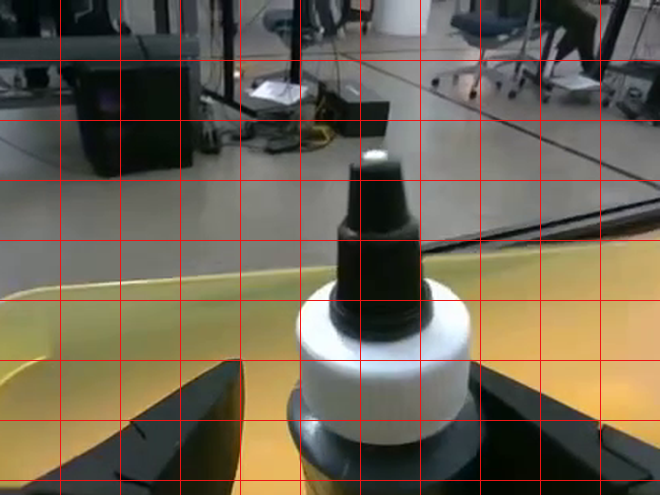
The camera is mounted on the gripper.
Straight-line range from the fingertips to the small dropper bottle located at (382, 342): 3.7cm.
